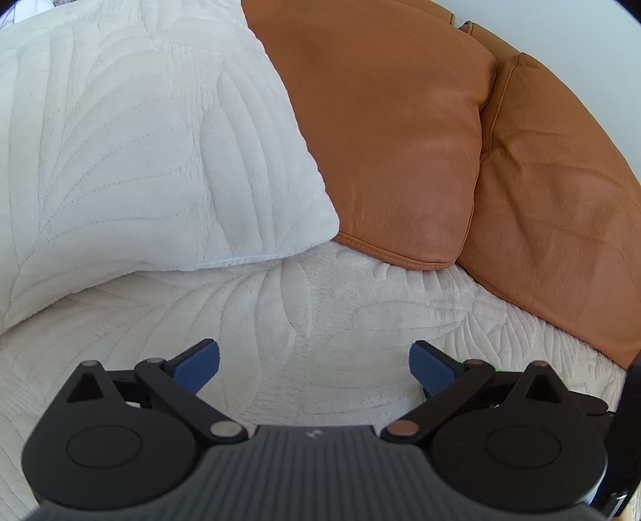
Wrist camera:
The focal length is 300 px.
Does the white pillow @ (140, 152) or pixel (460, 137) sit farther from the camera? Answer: I think pixel (460, 137).
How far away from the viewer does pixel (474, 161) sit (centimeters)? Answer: Maybe 35.4 centimeters.
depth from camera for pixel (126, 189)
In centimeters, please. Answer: Close to 15.4 centimeters.
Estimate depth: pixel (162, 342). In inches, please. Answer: 7.3 inches or so.
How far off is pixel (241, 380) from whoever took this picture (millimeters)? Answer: About 190 millimeters from the camera.
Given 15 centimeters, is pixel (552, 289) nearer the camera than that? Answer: No.
